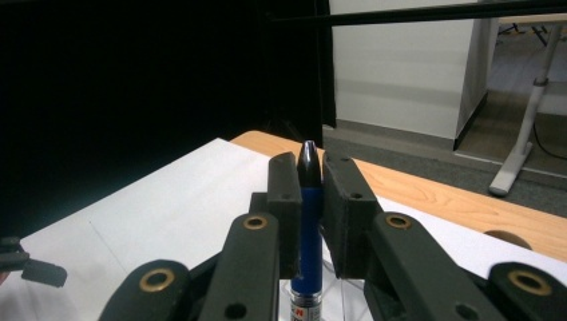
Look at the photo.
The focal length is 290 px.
### Camera distance of the blue pen at x=308, y=228? In meters, please. Digits only.
0.10

### Tell me the distance from the viewpoint to the point at x=67, y=182. In meters, please. Digits only.
0.99

### i need the depth for the point at x=522, y=63
In meters, please. Digits only.
2.64

### Distance of the point at x=392, y=171 from the lens? In meters, please. Digits only.
0.49

